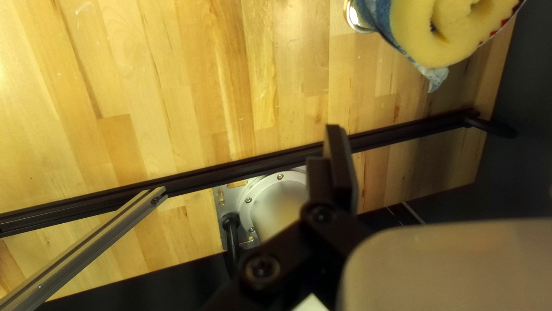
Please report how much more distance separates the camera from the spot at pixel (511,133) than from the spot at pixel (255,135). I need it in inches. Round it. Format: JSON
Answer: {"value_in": 3}
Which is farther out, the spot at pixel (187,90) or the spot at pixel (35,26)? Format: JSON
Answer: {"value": "spot at pixel (187,90)"}
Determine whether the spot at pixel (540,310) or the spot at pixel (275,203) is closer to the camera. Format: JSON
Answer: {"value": "spot at pixel (540,310)"}
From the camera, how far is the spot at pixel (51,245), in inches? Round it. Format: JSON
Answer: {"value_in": 19}
